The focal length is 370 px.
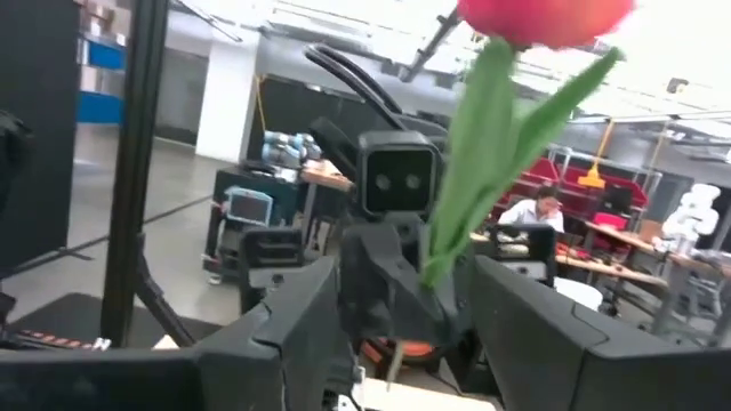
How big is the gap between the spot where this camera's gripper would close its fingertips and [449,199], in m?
0.028

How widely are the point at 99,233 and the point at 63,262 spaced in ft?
1.777

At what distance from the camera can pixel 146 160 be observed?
0.550 metres

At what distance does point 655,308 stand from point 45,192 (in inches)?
189.40

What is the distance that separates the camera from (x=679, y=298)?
3038mm

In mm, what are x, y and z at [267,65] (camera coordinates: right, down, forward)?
(-1287, -1833, 4738)

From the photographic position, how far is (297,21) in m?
4.582

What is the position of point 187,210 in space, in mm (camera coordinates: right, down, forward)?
(-2014, 38, 4108)

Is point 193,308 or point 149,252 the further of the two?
point 149,252

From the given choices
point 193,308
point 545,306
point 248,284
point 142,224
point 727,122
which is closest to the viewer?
point 545,306

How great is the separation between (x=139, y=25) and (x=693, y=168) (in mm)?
6029

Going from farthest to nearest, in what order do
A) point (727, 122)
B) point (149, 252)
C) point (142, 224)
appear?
point (727, 122) > point (149, 252) > point (142, 224)

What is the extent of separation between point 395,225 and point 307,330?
0.455ft

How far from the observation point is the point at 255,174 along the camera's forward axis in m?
2.631

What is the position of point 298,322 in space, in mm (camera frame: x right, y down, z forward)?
(-13, 22, 70)

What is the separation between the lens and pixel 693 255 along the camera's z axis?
117.32 inches

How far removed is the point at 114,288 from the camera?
0.573 metres

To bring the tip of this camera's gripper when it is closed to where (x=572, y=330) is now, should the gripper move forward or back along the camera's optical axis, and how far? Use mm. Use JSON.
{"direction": "back", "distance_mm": 46}

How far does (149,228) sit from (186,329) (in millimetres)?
3272

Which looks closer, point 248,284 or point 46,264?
point 248,284

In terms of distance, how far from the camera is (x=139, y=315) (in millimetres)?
2139

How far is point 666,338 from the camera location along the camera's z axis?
3301 millimetres

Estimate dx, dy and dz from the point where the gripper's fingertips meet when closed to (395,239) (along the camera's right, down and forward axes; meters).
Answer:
(0.004, -0.002, 0.081)

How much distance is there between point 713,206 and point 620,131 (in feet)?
6.674

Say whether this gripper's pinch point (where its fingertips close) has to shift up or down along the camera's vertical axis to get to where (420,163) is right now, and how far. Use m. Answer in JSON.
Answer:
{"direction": "up", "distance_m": 0.044}

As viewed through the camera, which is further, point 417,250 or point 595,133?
point 595,133

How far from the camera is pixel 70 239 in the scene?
2852 millimetres
